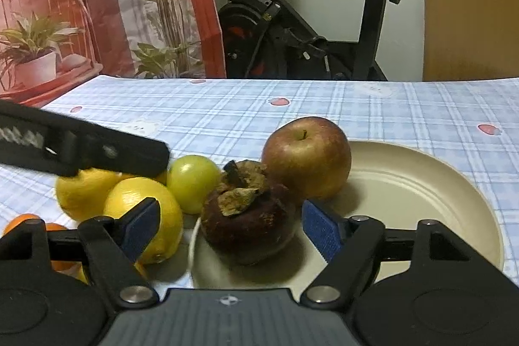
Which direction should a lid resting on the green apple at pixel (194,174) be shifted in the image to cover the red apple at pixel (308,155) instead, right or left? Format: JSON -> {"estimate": "right"}
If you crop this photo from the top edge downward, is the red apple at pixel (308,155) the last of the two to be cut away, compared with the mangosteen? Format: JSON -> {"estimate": "no"}
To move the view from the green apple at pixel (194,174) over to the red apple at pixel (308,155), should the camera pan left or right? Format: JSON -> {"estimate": "right"}
